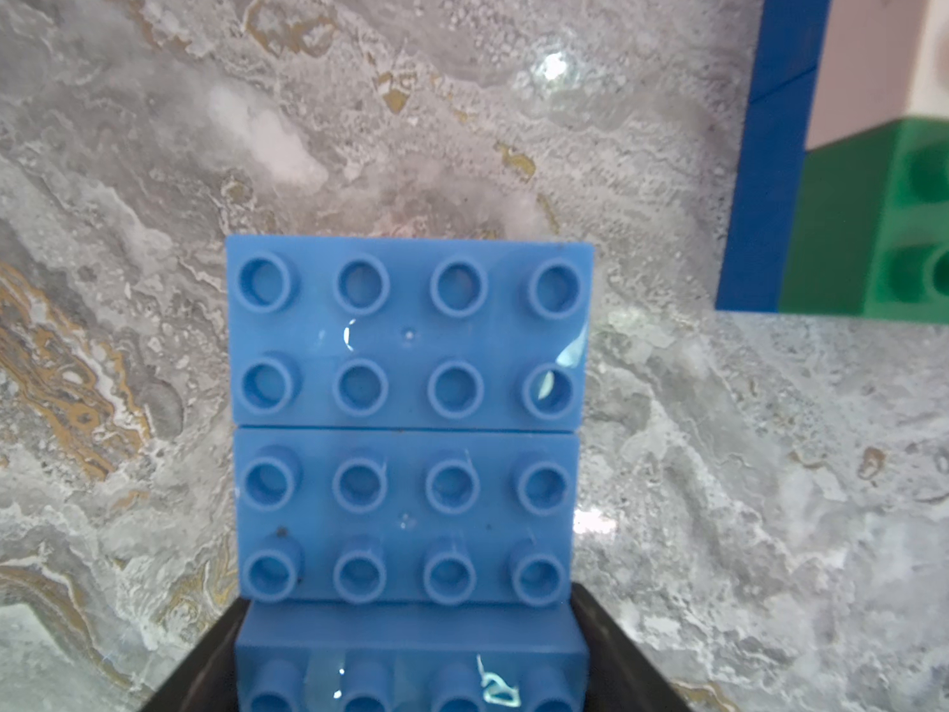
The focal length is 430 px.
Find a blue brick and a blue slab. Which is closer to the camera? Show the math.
Blue brick: at (801, 51), depth ≈ 9.2 cm
Blue slab: at (389, 676), depth ≈ 7.1 cm
Compare the depths: 7.1 < 9.2
Answer: blue slab
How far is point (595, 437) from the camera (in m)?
0.12
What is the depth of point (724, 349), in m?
0.12
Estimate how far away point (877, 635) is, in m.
0.13
